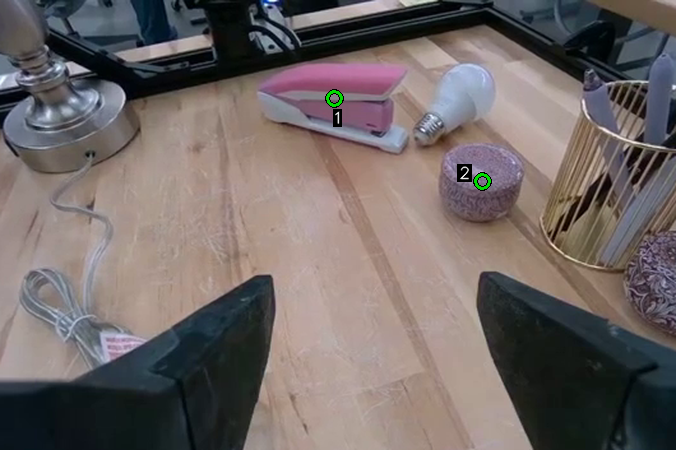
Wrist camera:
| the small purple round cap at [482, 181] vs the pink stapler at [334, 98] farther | The pink stapler. |
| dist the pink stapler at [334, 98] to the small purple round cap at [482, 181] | 164 mm. |
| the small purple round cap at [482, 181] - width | 58 mm. |
